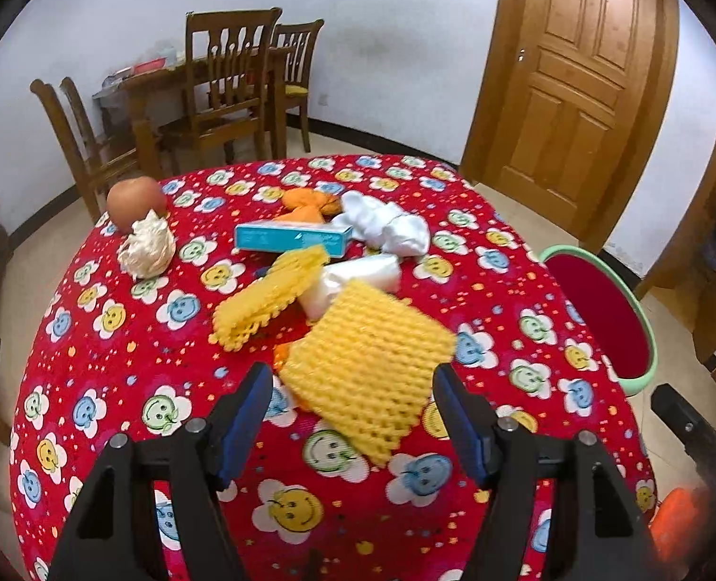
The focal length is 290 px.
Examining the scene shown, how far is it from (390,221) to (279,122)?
1.393m

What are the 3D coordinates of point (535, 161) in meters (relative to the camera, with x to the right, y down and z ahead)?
(1.073, -0.779, 1.395)

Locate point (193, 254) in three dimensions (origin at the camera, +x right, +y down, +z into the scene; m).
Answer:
(-0.156, -0.035, 0.245)

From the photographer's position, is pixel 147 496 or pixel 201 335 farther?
pixel 201 335

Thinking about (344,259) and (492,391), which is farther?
(344,259)

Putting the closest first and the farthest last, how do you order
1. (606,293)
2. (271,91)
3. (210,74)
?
(606,293)
(210,74)
(271,91)

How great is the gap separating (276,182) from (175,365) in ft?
0.849

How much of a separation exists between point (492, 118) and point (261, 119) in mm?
1260

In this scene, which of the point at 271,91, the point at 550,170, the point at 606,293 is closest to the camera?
the point at 606,293

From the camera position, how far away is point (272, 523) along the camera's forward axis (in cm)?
11.2

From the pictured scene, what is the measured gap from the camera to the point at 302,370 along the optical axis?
13.9 cm

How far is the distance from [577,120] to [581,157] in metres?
0.223

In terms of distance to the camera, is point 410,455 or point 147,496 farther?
point 410,455

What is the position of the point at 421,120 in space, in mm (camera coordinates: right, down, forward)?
(389, -1036, 1529)

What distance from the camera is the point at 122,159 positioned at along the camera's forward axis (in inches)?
31.31

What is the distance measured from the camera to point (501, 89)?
120.9 cm

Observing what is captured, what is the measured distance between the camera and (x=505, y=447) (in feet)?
0.208

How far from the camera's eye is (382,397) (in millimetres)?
144

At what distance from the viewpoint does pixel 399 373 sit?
15.2 cm

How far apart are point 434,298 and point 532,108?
1.725 m

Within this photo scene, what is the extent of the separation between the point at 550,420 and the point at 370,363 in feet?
0.473

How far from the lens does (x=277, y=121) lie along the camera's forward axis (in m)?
1.274

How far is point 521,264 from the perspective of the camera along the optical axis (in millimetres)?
275
